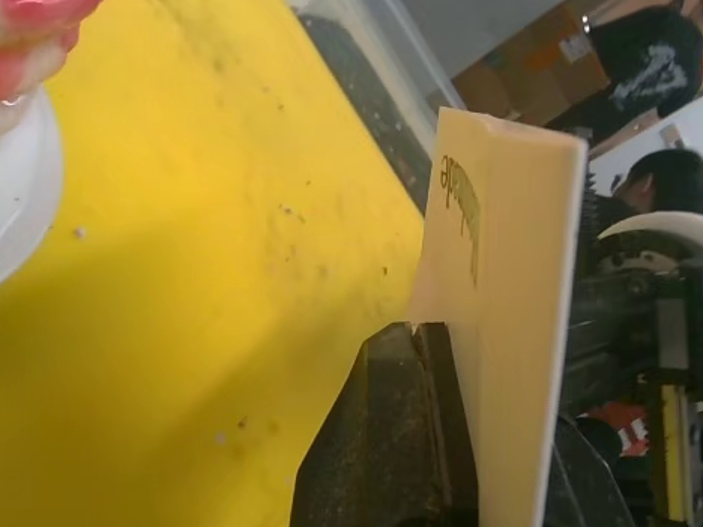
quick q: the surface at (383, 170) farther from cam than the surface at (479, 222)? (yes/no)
yes
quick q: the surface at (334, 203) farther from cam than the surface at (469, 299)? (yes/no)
yes
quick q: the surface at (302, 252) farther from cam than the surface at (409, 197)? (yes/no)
no
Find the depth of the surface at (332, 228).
around 0.238 m
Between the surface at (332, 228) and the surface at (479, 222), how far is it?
around 0.176 m
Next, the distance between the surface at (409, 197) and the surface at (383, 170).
around 0.030 m
